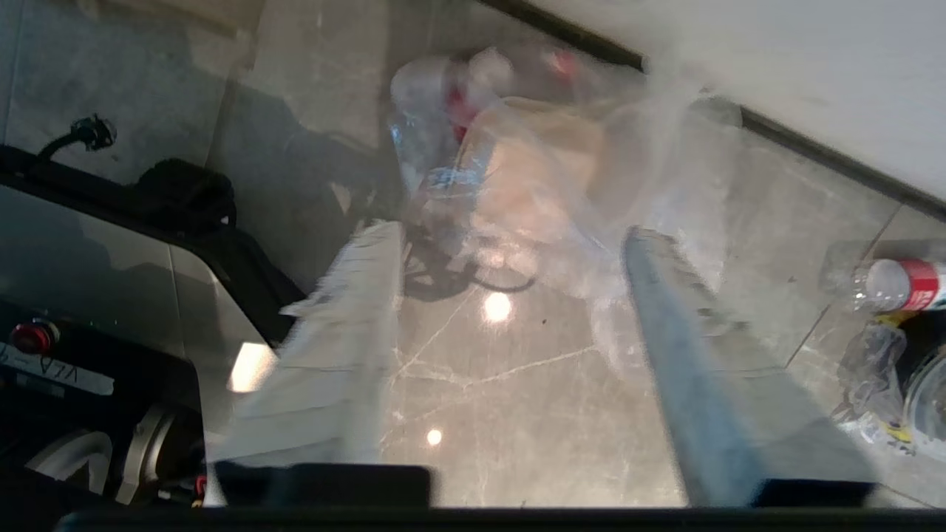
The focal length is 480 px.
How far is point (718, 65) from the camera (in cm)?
44.9
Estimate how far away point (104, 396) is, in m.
0.418
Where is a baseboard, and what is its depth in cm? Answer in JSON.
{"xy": [813, 152], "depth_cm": 58.5}
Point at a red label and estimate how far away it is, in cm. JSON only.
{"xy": [921, 285], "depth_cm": 57.2}
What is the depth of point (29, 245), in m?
0.374
